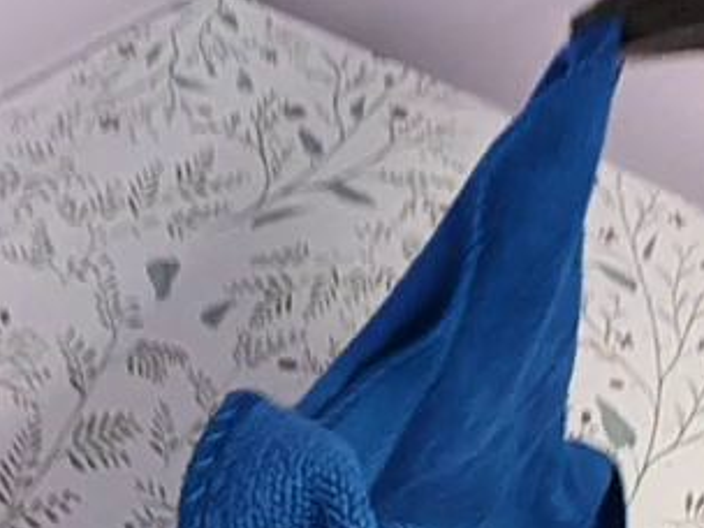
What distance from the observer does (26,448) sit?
33.6cm

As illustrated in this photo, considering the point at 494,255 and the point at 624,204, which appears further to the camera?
the point at 624,204

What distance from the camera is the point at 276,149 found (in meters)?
0.51

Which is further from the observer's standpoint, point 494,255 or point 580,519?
point 580,519

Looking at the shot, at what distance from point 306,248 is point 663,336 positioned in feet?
0.70

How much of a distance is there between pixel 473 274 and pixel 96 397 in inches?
9.01

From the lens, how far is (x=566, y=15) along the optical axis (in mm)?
551

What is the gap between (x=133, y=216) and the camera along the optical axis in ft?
1.47

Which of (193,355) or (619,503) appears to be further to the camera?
(193,355)

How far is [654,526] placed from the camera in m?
0.35

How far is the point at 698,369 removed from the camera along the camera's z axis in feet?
1.38

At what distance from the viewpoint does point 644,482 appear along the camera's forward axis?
1.195ft

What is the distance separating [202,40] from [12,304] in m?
0.28

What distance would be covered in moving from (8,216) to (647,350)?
14.81 inches

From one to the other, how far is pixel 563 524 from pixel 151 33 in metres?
0.47

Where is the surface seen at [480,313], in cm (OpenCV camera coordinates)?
(3.4, 1.3, 20.5)

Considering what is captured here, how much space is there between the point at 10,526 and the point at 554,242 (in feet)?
0.84

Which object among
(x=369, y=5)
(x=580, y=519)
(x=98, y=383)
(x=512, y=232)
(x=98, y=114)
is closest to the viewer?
(x=512, y=232)

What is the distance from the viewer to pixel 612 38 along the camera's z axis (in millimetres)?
192

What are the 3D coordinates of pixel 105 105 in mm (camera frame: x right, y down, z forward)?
(-170, -107, 517)

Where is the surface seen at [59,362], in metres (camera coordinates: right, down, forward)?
(-0.144, 0.050, 0.371)

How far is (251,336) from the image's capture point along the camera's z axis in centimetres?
40.0

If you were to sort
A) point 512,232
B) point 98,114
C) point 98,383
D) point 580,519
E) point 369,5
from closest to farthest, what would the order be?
point 512,232 → point 580,519 → point 98,383 → point 98,114 → point 369,5
